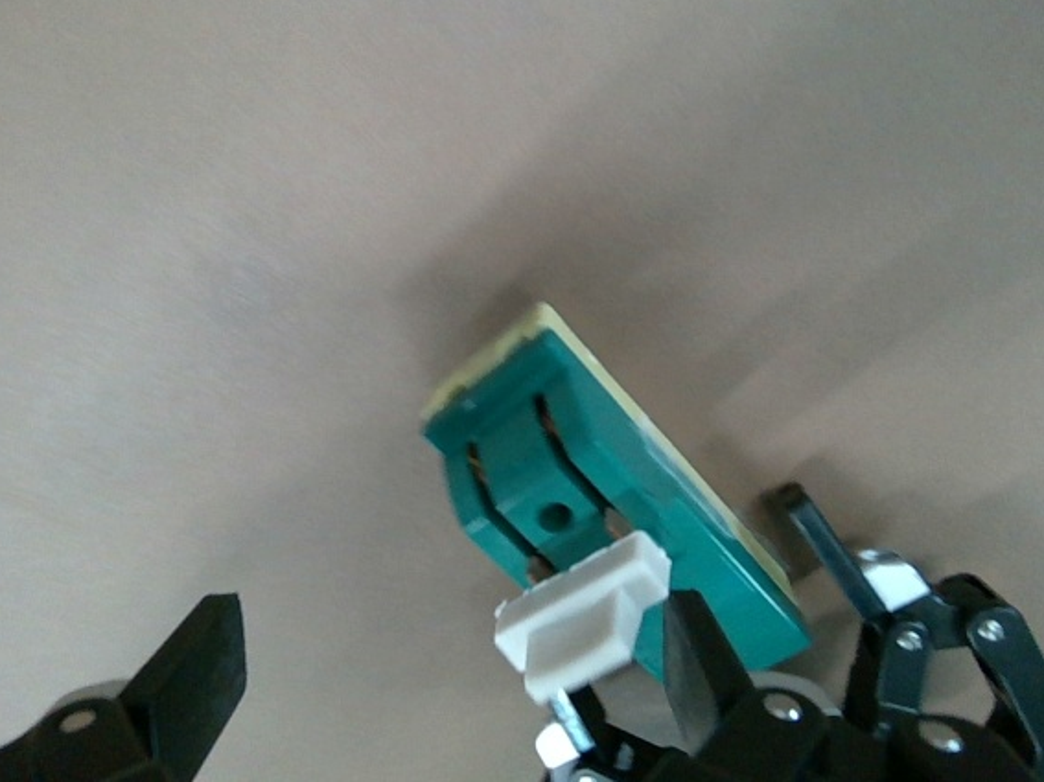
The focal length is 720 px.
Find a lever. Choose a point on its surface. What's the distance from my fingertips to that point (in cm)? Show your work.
Where the fingertips would meet: pixel (452, 602), depth ≈ 16.4 cm
Lever: pixel (588, 609), depth ≈ 15.3 cm
Forward = object depth − fingertip depth = 15.3 − 16.4 = -1.1 cm
Right of the fingertips ≈ 3.0 cm
Down from the fingertips ≈ -0.2 cm
Distance = √(forward² + right² + down²) = √((-1.1)² + 3.0² + (-0.2)²) = 3.2 cm
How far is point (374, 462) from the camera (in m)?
0.21
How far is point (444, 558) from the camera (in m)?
0.23
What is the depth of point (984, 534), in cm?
21.5
